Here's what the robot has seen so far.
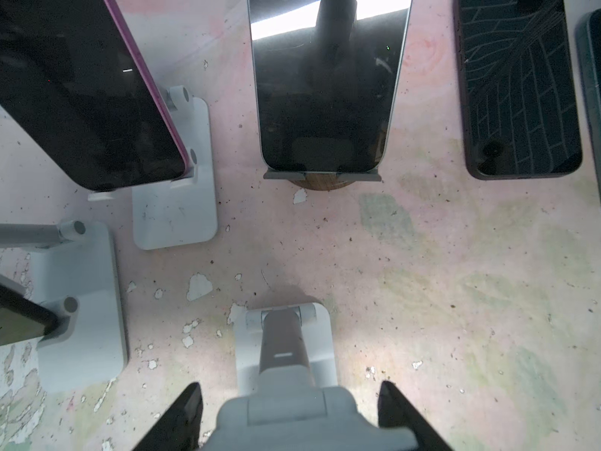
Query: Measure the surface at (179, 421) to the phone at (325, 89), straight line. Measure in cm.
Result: Around 13.7 centimetres.
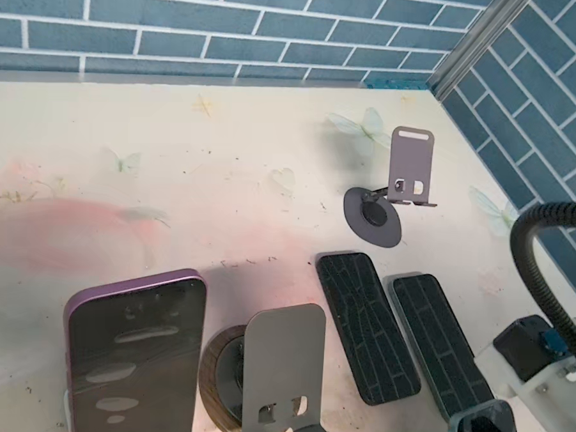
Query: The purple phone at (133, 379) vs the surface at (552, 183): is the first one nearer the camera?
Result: Yes.
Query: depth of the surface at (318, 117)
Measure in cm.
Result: Around 61.4 centimetres.
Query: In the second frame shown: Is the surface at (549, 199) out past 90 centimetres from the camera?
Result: No.
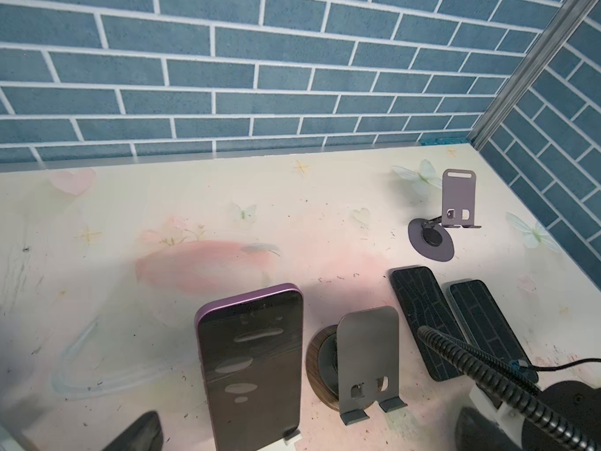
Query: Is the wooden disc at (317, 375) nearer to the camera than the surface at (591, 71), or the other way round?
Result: The wooden disc at (317, 375).
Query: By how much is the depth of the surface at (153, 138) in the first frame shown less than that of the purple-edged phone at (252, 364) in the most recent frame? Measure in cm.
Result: 6.9 centimetres.
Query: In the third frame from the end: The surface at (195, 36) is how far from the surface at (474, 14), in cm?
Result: Around 21.7 centimetres.
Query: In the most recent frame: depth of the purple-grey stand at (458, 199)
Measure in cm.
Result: Around 43.6 centimetres.
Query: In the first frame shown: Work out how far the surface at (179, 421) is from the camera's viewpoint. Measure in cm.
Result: Around 6.8 centimetres.
